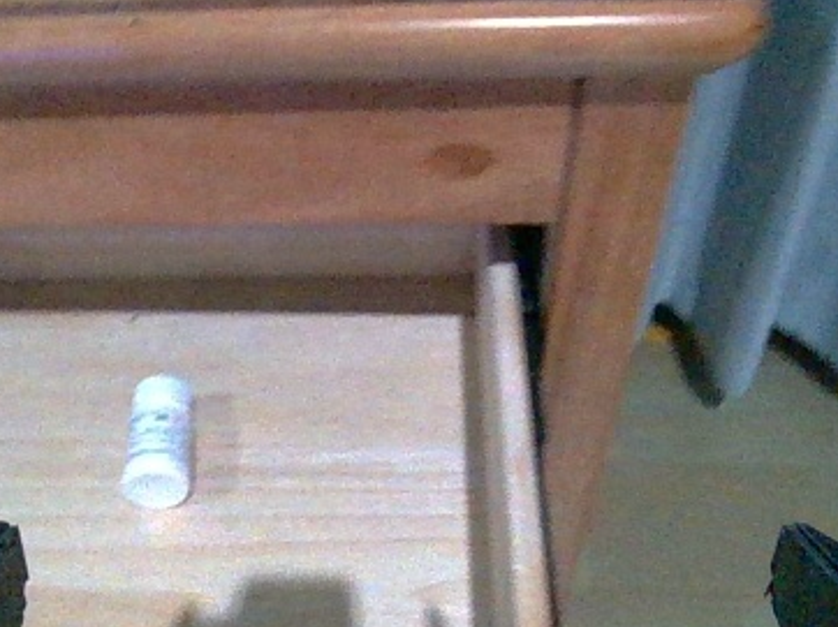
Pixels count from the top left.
Aim at the drawer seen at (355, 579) image vertical direction: down
the drawer forward separation from fingertips along the gripper's axis: 0.21 m
